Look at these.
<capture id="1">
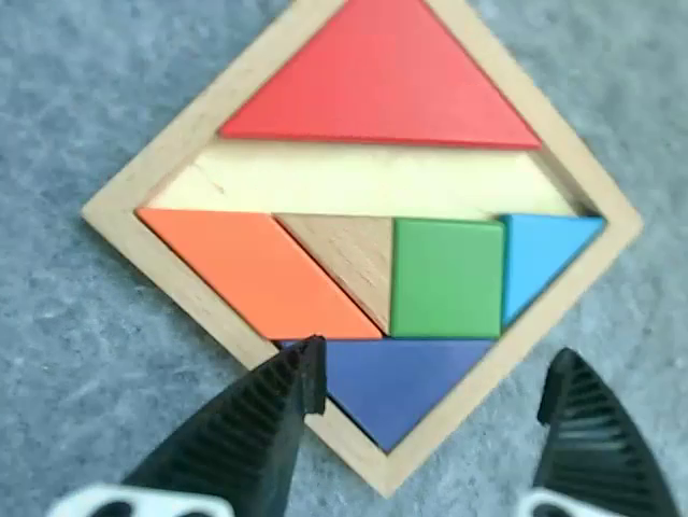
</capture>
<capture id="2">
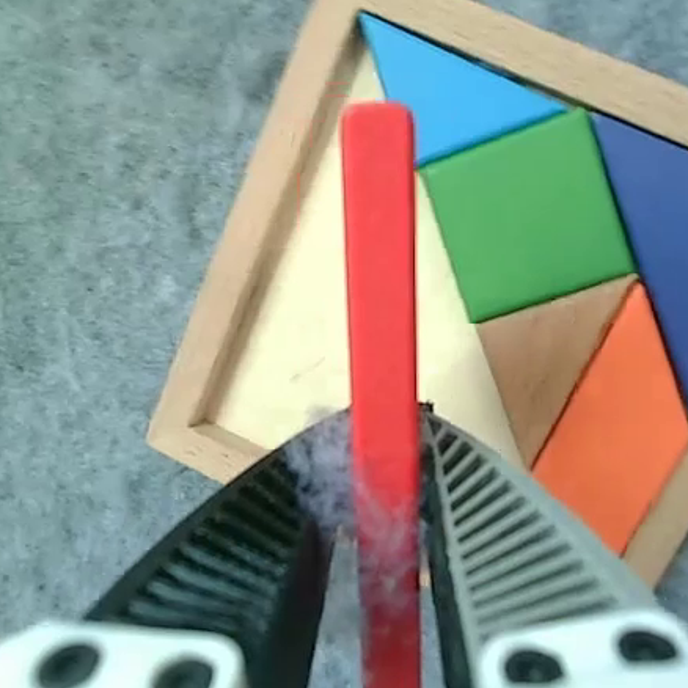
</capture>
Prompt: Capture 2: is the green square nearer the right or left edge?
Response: Right

